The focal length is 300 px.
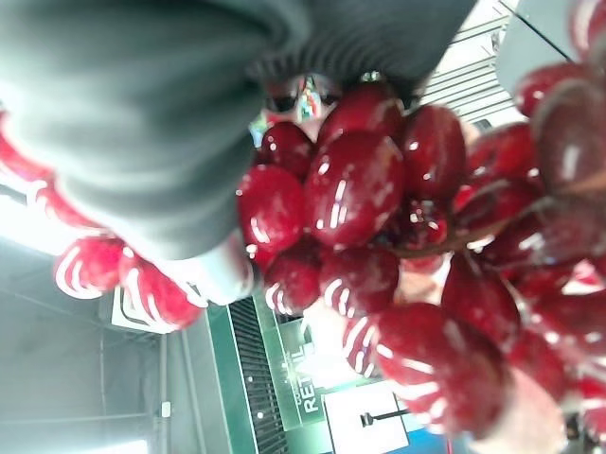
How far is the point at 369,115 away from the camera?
8.1cm

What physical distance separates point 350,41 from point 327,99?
0.091 ft

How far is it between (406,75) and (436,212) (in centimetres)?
3.9

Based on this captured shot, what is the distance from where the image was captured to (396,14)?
6.3 centimetres

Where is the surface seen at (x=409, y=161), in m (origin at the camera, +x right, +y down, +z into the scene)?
(0.033, -0.022, 0.082)

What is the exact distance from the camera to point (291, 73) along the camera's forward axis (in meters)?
0.076

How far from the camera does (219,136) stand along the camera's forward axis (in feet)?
0.185

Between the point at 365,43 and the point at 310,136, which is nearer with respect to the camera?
the point at 365,43

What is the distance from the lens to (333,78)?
82 mm

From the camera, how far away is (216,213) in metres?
0.068

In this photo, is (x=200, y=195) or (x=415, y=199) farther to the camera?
(x=415, y=199)

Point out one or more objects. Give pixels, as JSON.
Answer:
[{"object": "red grapes", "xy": [379, 209]}]

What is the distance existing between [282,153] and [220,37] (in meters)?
0.052

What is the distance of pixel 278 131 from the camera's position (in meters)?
0.100

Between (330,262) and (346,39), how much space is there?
0.176 ft

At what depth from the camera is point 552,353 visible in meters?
0.089

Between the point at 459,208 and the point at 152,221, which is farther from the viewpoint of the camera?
the point at 459,208

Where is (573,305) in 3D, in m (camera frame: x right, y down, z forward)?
(0.072, 0.016, 0.076)
